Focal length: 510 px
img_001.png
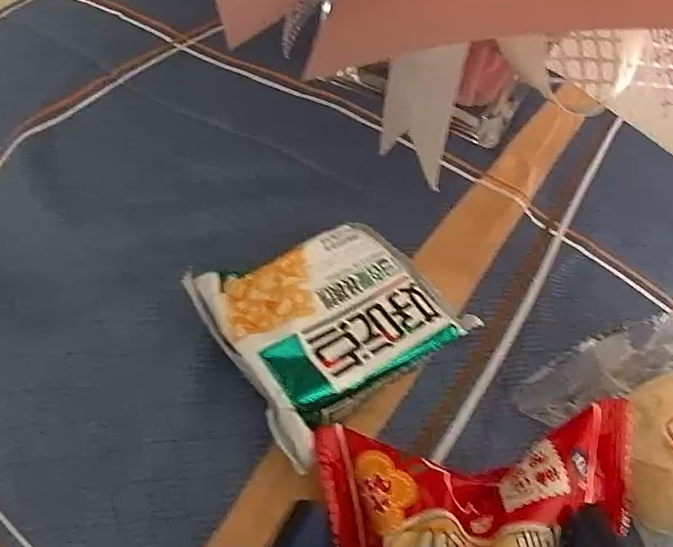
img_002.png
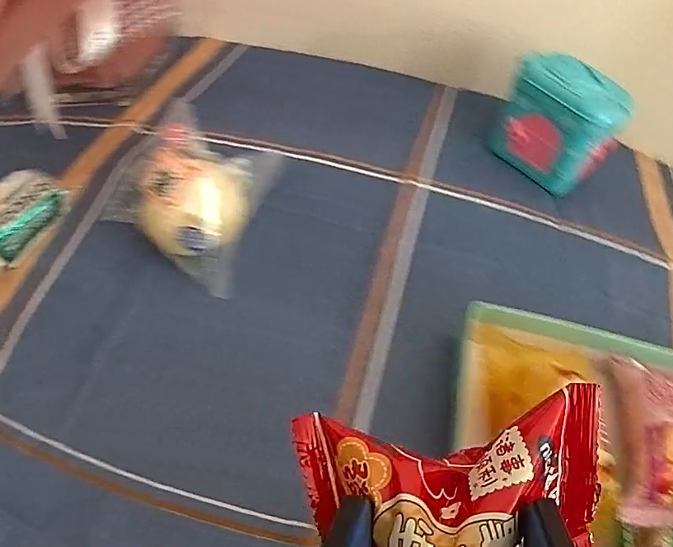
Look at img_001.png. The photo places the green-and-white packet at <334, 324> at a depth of 14cm.
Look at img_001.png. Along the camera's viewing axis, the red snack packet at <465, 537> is 10cm out.
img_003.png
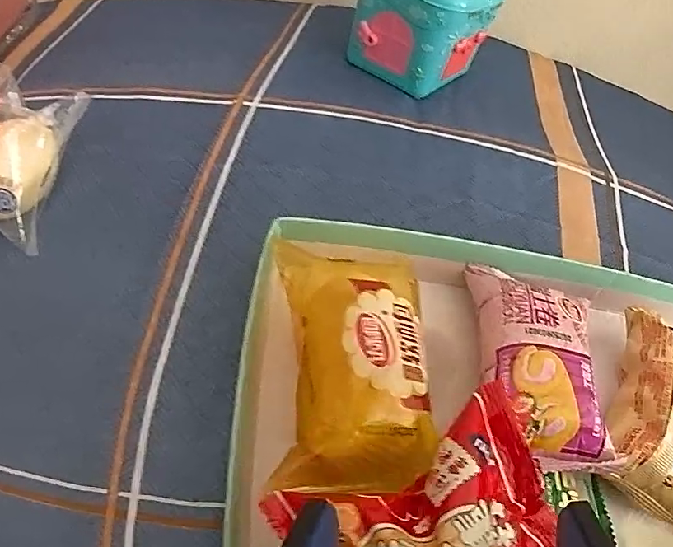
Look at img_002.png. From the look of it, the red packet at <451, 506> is 10cm from the camera.
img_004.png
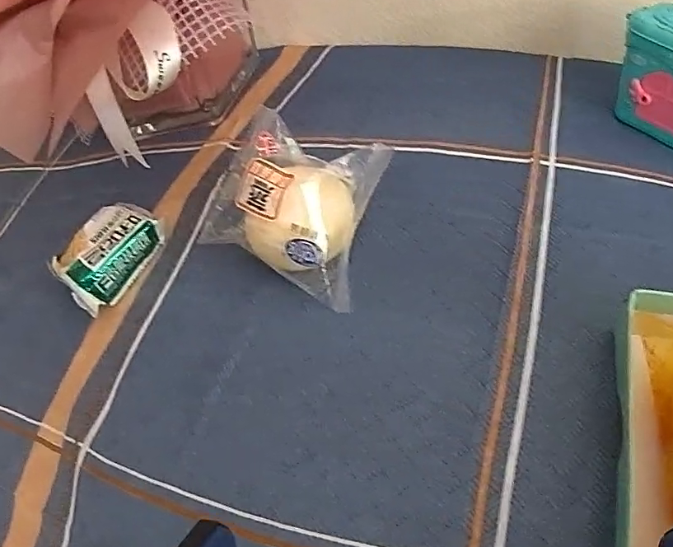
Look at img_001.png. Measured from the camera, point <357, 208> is 21cm away.
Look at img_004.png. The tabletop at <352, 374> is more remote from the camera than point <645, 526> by 7cm.
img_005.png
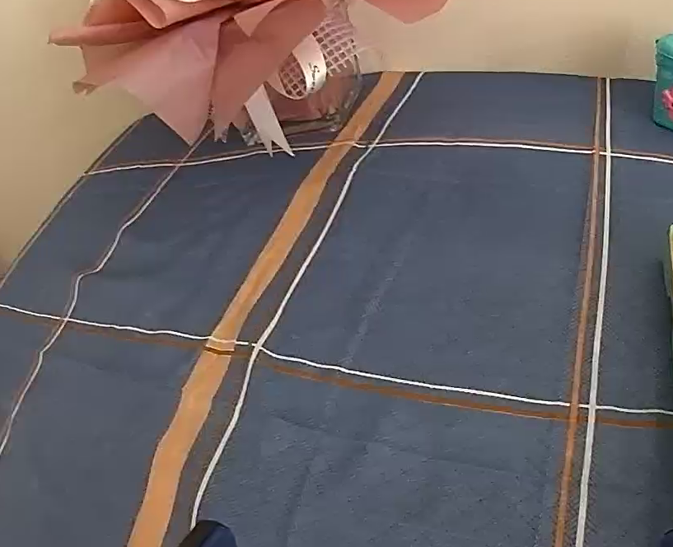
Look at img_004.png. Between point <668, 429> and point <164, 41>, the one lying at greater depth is point <164, 41>.
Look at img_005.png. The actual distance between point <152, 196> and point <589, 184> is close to 42cm.
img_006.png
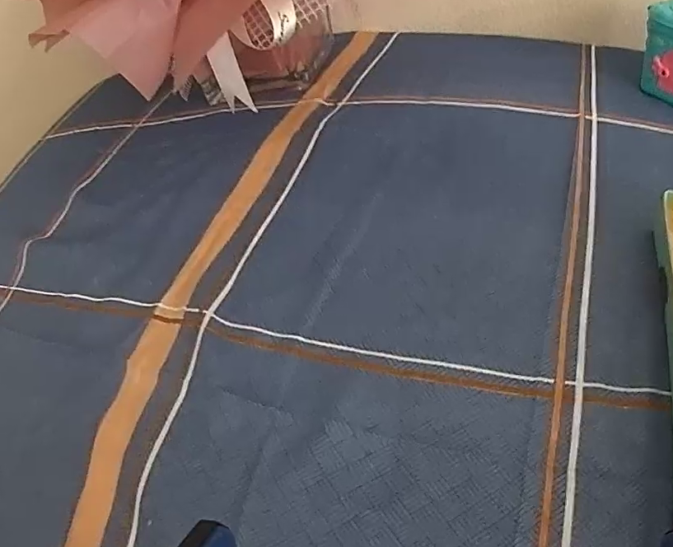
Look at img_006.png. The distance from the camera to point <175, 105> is 51cm.
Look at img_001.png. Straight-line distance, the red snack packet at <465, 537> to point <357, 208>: 14cm.
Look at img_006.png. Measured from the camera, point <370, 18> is 51cm away.
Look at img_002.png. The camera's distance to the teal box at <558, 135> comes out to 33cm.
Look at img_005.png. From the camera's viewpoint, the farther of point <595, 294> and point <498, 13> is point <498, 13>.
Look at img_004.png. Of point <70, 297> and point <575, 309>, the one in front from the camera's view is point <575, 309>.
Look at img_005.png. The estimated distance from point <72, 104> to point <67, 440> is 65cm.
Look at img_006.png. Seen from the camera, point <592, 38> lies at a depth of 43cm.
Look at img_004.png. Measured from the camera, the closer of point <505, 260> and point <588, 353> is point <588, 353>.
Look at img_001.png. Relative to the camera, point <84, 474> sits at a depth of 13cm.
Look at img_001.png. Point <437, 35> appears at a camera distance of 11cm.
